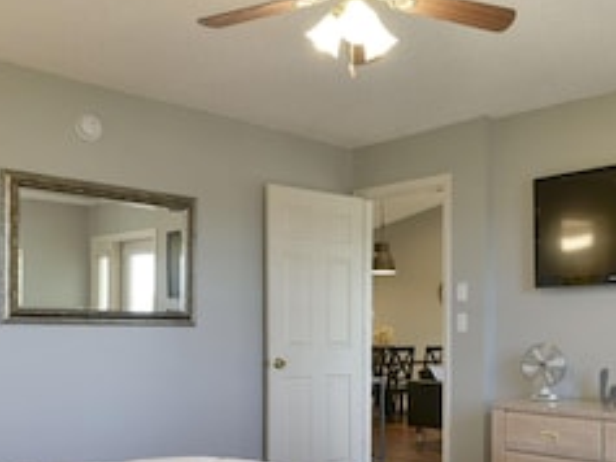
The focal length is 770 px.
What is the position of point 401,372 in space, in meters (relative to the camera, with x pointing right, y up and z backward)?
(1.17, -1.76, -9.31)

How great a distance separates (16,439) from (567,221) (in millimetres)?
3038

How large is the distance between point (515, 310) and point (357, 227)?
129 cm

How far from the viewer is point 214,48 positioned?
3729mm

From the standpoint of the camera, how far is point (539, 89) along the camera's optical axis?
4072 millimetres

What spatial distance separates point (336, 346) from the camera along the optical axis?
495 centimetres

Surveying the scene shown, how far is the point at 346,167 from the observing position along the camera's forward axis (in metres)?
5.42

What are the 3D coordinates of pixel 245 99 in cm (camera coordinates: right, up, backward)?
(-31, 69, -449)

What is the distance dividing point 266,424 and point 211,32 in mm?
2283

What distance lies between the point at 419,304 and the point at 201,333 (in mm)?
6798

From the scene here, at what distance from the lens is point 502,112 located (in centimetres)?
453

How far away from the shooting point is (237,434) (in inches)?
180

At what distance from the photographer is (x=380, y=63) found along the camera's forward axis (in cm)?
380

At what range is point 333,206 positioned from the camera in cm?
509

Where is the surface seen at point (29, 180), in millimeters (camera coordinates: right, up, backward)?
(-1331, 216, -4080)

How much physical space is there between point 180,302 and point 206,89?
3.84 feet

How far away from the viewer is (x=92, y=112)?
433 cm

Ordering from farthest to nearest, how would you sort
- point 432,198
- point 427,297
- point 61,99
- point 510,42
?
point 427,297 → point 432,198 → point 61,99 → point 510,42

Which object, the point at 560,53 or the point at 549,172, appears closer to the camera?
the point at 560,53

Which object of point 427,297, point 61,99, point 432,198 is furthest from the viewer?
point 427,297

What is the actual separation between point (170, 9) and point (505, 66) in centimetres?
154

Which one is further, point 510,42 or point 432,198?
point 432,198

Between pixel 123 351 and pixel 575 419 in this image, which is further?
pixel 123 351
